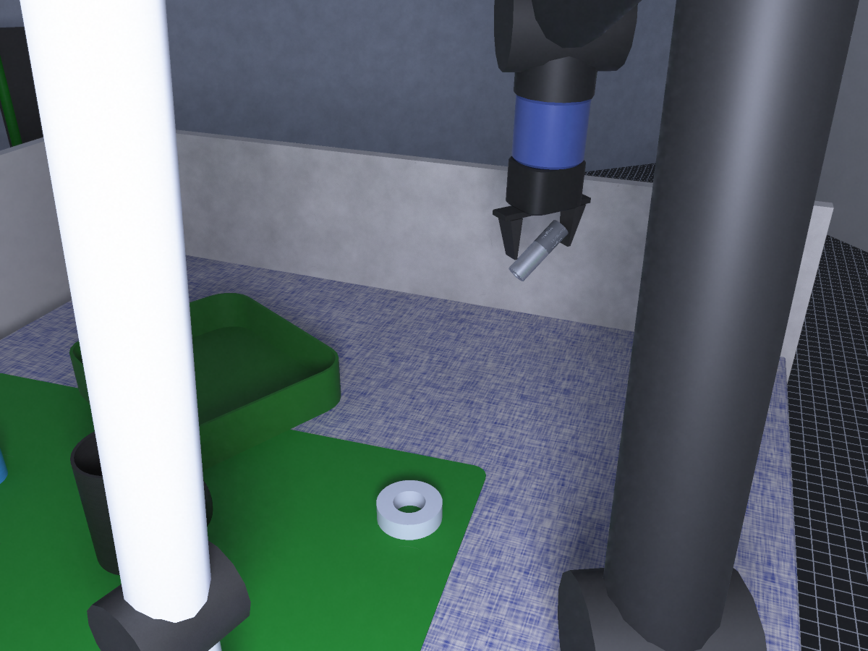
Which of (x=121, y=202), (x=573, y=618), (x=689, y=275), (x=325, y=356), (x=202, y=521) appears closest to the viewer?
(x=121, y=202)

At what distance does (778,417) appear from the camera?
92.2cm

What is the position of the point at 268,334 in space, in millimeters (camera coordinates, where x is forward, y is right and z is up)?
(1059, -228, -12)

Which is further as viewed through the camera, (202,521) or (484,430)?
(484,430)

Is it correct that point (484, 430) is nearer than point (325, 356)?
Yes

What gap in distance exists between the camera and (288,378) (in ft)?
3.230

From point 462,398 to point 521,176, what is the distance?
0.321 m

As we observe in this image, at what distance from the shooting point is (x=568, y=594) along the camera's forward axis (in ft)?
1.710

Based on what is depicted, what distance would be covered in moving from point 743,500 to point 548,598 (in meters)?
0.298

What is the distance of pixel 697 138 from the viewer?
34.4 cm

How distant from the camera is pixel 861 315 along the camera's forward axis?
2.472 metres

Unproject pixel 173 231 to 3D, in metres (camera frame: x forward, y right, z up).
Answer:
(0.320, -0.109, 0.039)

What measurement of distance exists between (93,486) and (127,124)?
456 millimetres

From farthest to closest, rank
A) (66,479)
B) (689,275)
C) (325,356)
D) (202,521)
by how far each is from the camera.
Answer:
(325,356) → (66,479) → (202,521) → (689,275)

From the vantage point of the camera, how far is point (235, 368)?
1.006m

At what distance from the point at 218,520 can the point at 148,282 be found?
0.497 meters

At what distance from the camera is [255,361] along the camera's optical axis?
1022 mm

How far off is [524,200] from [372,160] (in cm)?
44.3

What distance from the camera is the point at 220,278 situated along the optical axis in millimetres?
1262

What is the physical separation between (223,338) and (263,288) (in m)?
0.171

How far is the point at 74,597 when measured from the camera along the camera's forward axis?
67.4 centimetres

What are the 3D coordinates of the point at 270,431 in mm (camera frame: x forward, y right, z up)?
(874, -186, -120)

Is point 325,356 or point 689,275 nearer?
point 689,275
